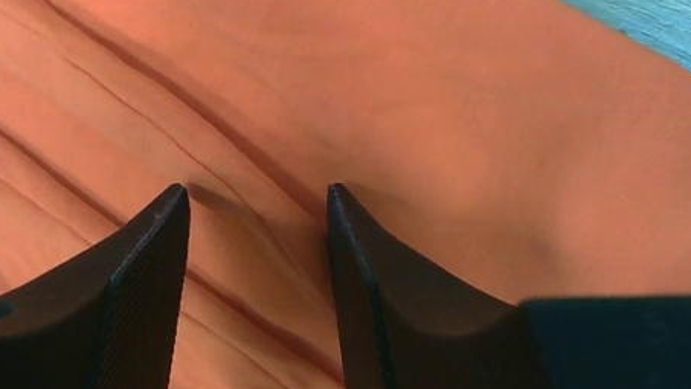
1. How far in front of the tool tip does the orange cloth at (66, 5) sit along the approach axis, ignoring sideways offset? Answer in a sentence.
Looking down the gripper's axis, the fingertips are behind the orange cloth at (66, 5) by 4.5 centimetres.
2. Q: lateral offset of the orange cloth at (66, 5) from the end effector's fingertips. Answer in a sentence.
Compared with the fingertips, the orange cloth at (66, 5) sits off to the side by 5.0 centimetres to the left.
